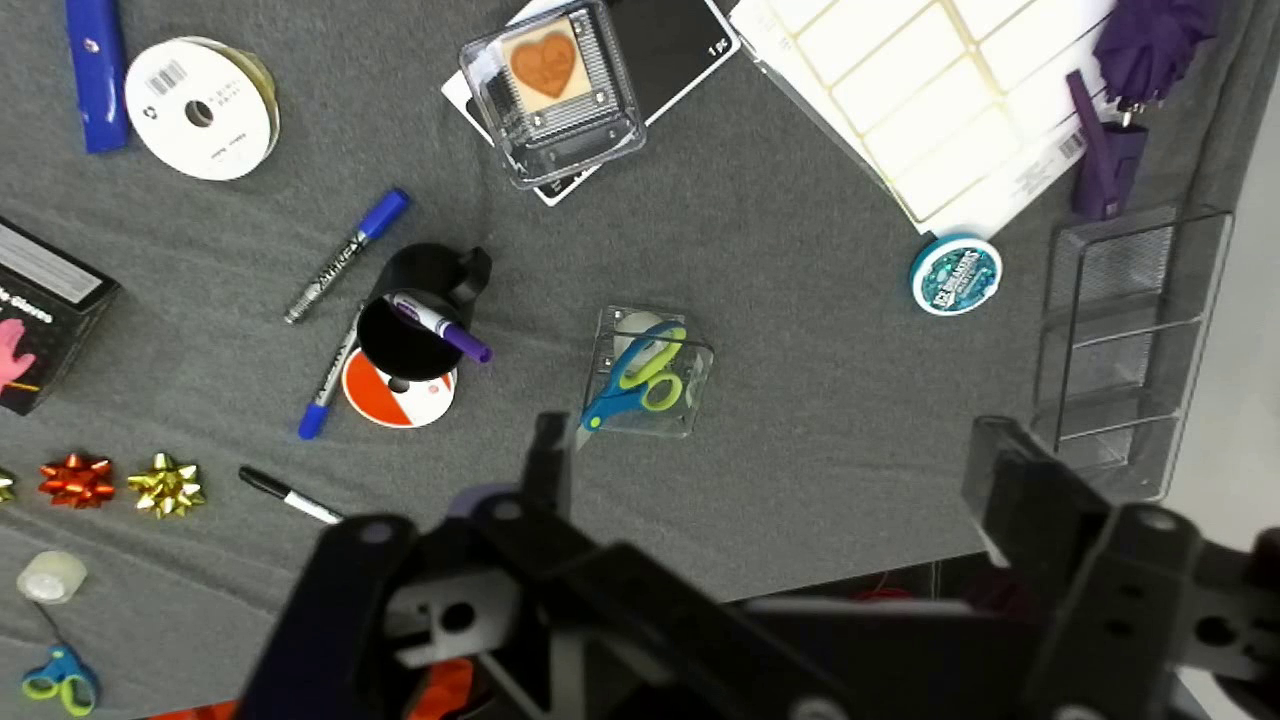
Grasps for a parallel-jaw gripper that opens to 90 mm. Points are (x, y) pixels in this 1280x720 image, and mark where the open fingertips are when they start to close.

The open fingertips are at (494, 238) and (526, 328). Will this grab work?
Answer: No

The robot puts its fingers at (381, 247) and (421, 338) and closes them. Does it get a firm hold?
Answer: Yes

